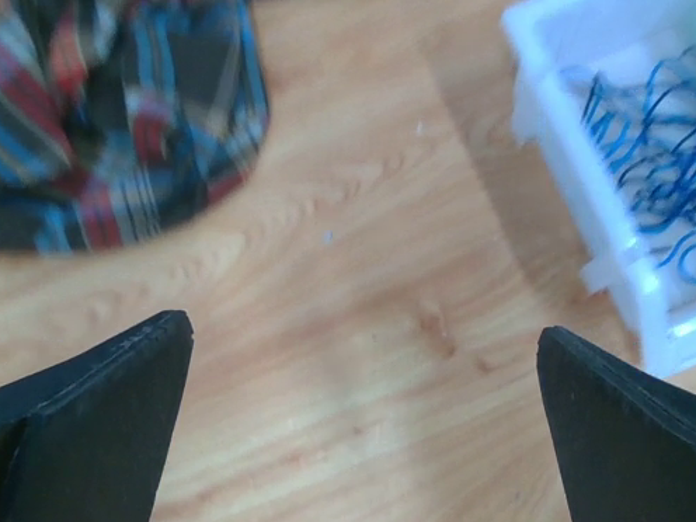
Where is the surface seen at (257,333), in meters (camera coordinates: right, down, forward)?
(-0.051, 0.041, 0.346)

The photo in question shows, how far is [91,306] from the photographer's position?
14.38 inches

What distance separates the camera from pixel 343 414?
13.02 inches

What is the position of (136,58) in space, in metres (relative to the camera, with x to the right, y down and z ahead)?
(-0.121, -0.116, 0.349)

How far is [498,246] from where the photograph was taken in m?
0.332

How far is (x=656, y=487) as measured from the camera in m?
0.088

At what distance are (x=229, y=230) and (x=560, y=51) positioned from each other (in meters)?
0.206

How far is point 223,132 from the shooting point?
13.70 inches

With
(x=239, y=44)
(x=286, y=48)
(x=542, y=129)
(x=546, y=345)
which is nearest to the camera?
(x=546, y=345)

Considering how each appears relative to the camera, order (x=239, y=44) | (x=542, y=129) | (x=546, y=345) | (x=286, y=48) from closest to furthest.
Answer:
(x=546, y=345)
(x=542, y=129)
(x=239, y=44)
(x=286, y=48)

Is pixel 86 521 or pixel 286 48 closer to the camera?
pixel 86 521

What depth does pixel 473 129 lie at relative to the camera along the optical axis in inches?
13.59

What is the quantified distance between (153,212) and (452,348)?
0.602 feet

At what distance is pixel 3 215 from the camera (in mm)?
350

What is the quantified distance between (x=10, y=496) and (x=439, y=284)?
10.74 inches

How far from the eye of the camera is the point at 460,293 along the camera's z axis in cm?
33.1

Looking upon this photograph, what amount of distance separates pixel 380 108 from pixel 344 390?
0.537 ft

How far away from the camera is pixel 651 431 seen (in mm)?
90

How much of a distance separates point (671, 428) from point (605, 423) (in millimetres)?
22

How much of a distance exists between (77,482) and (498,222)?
0.275 metres

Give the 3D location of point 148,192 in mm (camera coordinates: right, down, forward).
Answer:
(-111, -38, 340)

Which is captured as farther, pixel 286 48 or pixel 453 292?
pixel 286 48

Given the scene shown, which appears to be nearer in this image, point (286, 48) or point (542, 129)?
point (542, 129)
